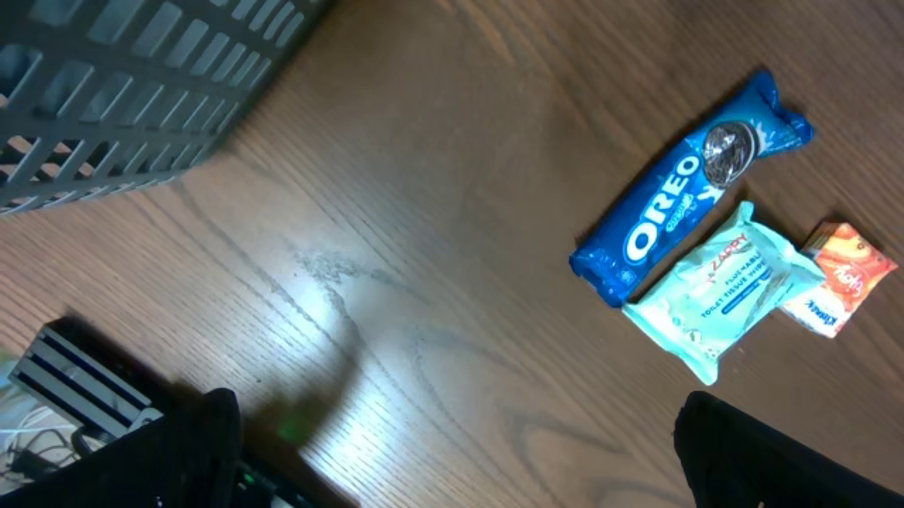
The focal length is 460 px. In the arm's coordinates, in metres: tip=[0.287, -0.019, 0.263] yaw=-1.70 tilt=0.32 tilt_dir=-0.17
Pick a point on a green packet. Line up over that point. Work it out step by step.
Green packet: at (745, 273)
Going straight down, the gripper lands at: (450, 250)
Offset right in the picture ≈ 0.209 m
Offset up in the picture ≈ -0.008 m
Picture right, in the arm's axes = (cos(yaw), sin(yaw)) = (cos(-1.70), sin(-1.70)) = (-0.129, -0.992)
Picture up, in the arm's axes = (-sin(yaw), cos(yaw)) = (0.992, -0.129)
Move = offset right × picture right + offset up × picture up = 0.209 × (-0.129, -0.992) + (-0.008) × (0.992, -0.129) = (-0.035, -0.206) m
Goal = tip + move = (0.287, -0.019) + (-0.035, -0.206) = (0.252, -0.225) m
Distance to move = √((-0.035)² + (-0.206)²) = 0.209 m
Lined up before moving (within 0.02 m)? 0.209 ≥ 0.02, so no
